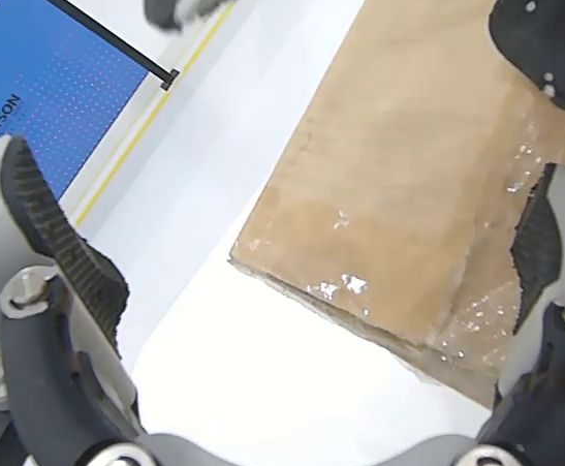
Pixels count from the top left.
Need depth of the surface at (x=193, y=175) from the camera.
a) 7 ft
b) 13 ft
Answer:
a
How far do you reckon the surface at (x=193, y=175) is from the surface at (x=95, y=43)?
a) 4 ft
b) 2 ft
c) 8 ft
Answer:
a
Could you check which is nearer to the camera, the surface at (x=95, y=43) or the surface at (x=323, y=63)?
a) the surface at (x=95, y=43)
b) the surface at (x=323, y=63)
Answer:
b
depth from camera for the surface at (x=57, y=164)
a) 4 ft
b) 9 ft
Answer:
b
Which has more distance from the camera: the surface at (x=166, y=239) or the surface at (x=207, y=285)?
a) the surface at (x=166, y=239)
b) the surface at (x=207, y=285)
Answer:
a
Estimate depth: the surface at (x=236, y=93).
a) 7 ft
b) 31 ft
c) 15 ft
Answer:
a
